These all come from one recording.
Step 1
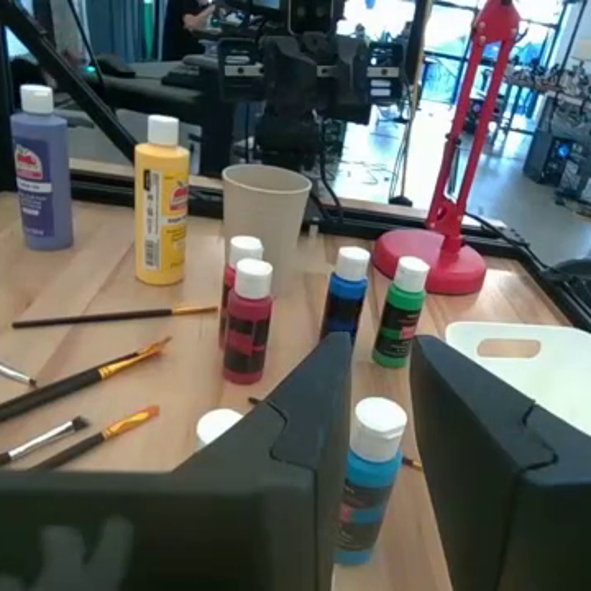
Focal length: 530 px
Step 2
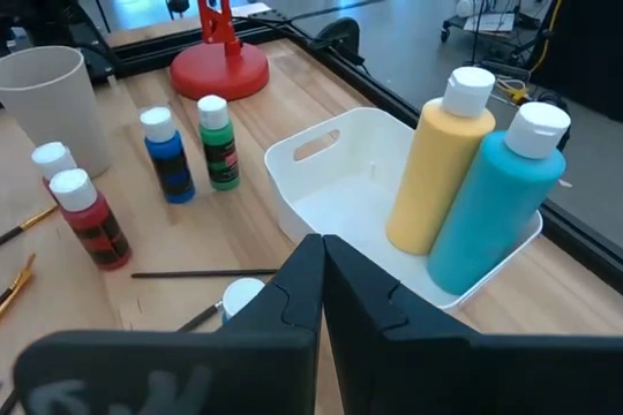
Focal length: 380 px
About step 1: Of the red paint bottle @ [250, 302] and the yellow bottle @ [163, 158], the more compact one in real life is the red paint bottle.
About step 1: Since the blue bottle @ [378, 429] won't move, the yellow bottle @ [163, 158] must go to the right in the image to meet it.
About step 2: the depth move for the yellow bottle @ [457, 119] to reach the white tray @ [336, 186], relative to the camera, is farther
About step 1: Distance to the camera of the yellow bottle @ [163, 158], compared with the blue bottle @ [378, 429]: farther.
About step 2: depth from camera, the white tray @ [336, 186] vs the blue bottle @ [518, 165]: farther
